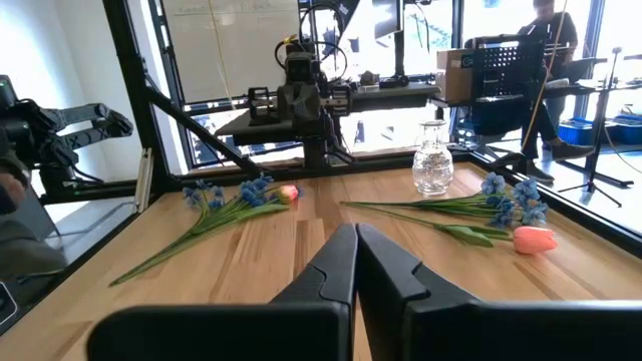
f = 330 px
EE vertical move in image to aim at the blossom at 534,241: Down.
gripper lateral delta to the blossom at 534,241: Right: 24.3 cm.
the blossom at 534,241 forward distance from tips along the gripper's axis: 25.2 cm.
